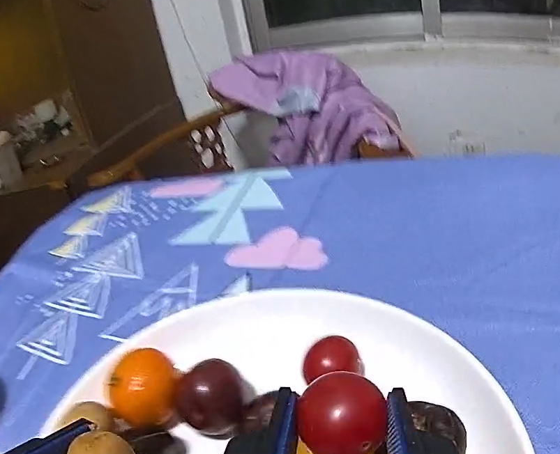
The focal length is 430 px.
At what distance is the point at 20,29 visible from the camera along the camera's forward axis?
127.7 cm

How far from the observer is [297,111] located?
946 millimetres

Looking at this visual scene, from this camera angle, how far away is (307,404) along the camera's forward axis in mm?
112

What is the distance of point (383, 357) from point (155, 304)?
0.202 metres

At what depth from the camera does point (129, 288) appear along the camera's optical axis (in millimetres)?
368

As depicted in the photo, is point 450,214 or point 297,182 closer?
point 450,214

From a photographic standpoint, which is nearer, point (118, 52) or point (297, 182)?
point (297, 182)

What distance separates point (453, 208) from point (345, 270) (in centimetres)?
11.2

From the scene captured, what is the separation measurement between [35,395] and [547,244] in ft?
1.372

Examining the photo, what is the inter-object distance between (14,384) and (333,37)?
1.256m

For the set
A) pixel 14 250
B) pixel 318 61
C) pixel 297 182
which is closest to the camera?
pixel 297 182

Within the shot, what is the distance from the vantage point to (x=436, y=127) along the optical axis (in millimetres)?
1159

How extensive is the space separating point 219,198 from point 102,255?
13.9 centimetres

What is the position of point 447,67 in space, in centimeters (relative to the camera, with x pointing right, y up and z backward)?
(43.8, 45.3, -106.1)

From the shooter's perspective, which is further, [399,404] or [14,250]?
[14,250]

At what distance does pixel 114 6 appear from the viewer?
3.445 ft

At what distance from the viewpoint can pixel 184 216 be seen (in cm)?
44.4

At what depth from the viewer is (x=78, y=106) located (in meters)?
1.005

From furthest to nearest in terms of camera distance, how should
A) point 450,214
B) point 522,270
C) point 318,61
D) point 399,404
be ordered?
point 318,61
point 450,214
point 522,270
point 399,404

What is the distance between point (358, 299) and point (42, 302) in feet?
1.084

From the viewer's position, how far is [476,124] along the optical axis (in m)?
1.108

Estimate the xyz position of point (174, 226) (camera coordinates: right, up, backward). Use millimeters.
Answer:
(-108, 2, -433)

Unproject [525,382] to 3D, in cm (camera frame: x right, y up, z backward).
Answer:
(13.4, -8.3, -19.6)
